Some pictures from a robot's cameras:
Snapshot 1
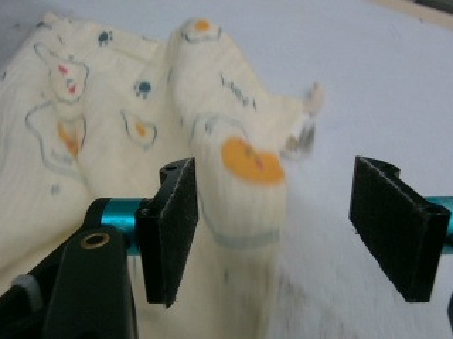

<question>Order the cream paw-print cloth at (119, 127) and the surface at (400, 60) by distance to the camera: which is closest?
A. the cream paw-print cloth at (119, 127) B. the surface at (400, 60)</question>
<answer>A.</answer>
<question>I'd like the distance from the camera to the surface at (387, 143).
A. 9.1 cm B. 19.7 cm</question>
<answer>B.</answer>
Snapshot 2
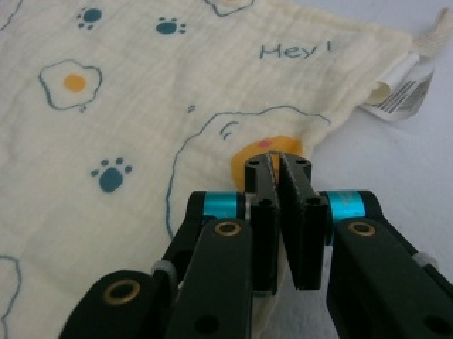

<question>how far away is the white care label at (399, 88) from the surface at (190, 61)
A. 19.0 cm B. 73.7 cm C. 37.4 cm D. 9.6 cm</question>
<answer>D.</answer>
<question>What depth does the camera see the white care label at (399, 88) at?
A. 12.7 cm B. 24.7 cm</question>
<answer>A.</answer>
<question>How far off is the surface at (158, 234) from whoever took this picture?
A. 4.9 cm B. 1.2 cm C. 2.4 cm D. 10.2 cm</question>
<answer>D.</answer>
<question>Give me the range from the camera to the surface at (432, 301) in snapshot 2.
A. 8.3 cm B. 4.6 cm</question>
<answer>B.</answer>
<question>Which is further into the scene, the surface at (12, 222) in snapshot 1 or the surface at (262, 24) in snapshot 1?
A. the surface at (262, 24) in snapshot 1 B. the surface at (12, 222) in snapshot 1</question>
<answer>A.</answer>
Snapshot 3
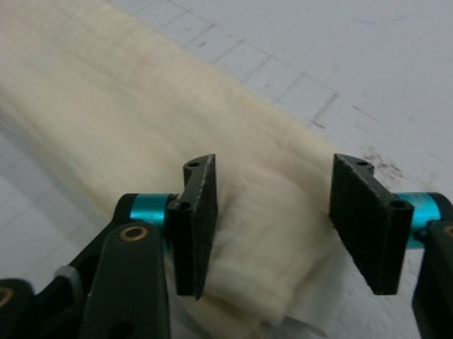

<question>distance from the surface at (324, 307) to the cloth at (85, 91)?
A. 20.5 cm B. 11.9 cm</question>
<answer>B.</answer>
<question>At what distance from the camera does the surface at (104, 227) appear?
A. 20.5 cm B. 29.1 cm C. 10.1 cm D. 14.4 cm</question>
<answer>C.</answer>
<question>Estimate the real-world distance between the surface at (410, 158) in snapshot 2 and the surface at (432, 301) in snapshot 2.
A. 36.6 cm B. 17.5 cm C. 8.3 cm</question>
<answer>C.</answer>
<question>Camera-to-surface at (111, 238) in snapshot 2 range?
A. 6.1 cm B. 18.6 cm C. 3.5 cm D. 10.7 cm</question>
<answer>D.</answer>
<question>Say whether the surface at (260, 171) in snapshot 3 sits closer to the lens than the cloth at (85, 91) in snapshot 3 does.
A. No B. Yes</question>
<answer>B.</answer>
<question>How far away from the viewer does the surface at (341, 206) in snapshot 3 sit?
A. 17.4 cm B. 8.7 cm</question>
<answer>B.</answer>
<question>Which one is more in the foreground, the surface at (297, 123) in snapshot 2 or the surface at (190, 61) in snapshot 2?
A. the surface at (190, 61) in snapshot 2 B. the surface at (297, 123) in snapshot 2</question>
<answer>B.</answer>
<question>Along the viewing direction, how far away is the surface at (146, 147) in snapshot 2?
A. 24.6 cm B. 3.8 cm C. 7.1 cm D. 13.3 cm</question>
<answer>D.</answer>
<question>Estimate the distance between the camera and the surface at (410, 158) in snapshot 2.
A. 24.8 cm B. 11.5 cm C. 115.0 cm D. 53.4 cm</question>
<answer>B.</answer>
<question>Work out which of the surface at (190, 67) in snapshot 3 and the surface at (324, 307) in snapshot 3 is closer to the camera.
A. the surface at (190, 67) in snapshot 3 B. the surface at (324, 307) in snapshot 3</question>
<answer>B.</answer>
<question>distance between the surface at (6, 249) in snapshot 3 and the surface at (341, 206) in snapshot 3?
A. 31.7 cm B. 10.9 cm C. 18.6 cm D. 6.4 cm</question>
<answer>B.</answer>
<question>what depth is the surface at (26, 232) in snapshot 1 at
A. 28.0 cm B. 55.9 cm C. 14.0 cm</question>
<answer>C.</answer>
